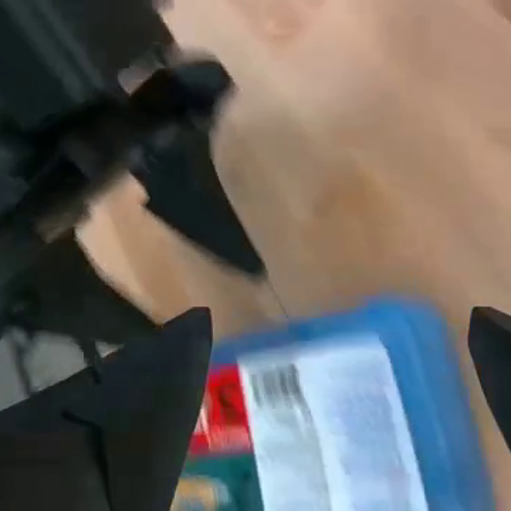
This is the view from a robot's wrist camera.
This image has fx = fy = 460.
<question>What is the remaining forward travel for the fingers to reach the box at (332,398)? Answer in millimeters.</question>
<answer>Approx. 49 millimeters.</answer>
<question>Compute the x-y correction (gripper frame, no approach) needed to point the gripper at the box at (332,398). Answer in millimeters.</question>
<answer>Left: 2 millimeters and down: 56 millimeters.</answer>
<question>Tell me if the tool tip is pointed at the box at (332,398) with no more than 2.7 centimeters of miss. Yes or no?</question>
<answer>No.</answer>
